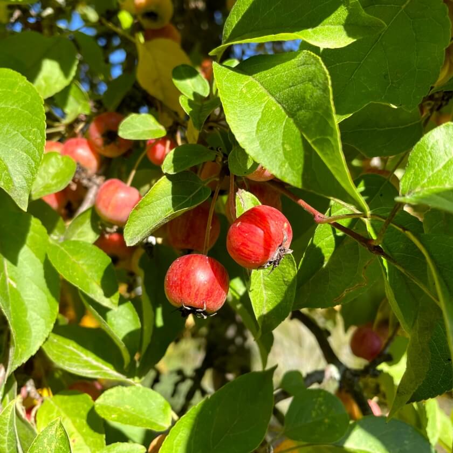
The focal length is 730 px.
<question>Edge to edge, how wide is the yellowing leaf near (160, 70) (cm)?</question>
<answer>~3.0 centimetres</answer>
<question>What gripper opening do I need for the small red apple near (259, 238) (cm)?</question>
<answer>~2.6 centimetres</answer>
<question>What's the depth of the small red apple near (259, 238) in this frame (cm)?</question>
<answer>~27.5 centimetres</answer>
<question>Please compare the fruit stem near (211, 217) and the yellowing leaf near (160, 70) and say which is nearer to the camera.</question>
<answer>the fruit stem</answer>
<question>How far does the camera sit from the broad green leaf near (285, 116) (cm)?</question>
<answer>~25.5 centimetres</answer>
